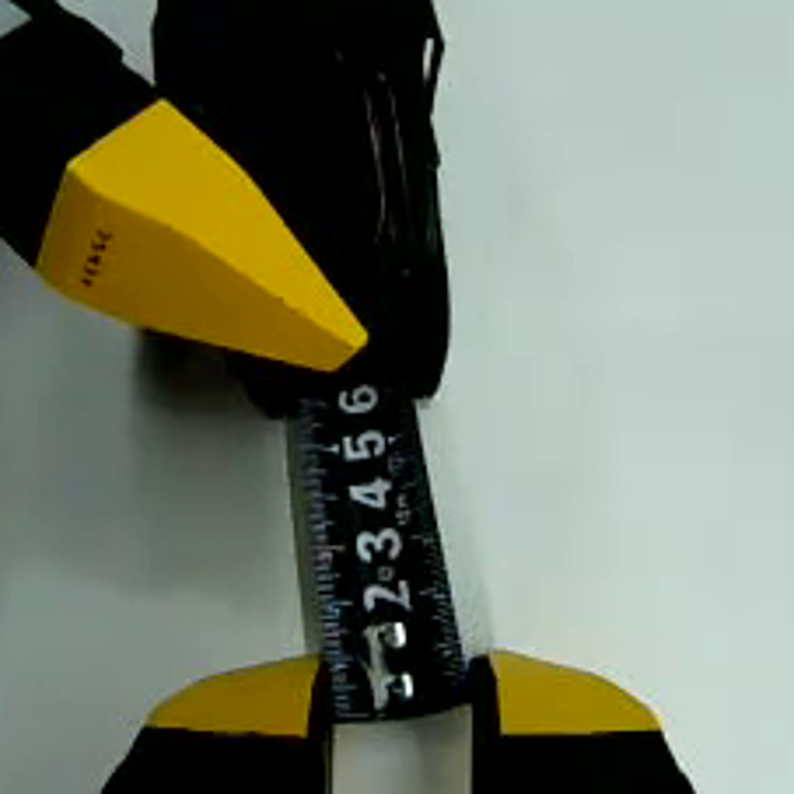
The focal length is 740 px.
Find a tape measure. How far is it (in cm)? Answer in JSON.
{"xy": [390, 645], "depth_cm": 10.8}
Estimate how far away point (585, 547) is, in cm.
13.9
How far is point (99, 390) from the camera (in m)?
0.165
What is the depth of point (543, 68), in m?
0.218
